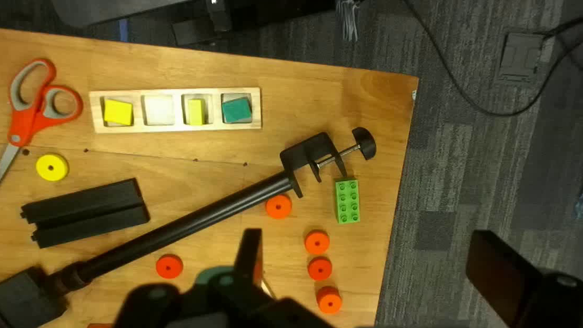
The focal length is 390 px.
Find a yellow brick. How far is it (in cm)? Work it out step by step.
Pixel: (116, 108)
Edge pixels: (104, 109), (131, 114)
Size in the image = sqrt((131 - 104)^2 + (114 - 109)^2) = 27 px
Physical size ≈ 3.4 cm
Distance = focal length * physical size / size in the image = 390 * 3.4 / 27 = 49.1 cm
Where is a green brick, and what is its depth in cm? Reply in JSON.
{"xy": [348, 203], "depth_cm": 54.8}
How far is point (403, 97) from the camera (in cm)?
53.2
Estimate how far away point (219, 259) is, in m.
0.57
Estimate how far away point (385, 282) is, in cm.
163.0
